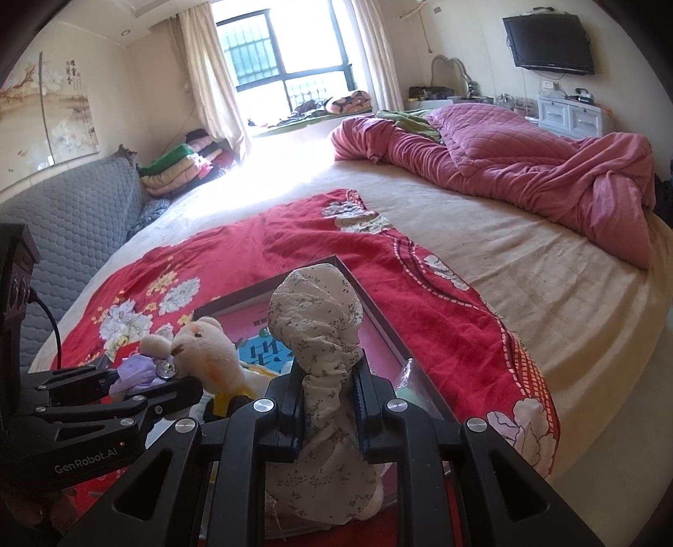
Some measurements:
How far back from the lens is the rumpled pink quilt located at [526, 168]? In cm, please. 41.0 centimetres
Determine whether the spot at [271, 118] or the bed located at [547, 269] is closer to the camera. The bed located at [547, 269]
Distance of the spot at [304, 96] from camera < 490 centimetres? Yes
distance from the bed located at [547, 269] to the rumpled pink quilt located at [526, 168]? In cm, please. 29.5 centimetres
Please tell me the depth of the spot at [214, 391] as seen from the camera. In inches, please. 5.9 inches
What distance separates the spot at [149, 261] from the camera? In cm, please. 61.7 centimetres
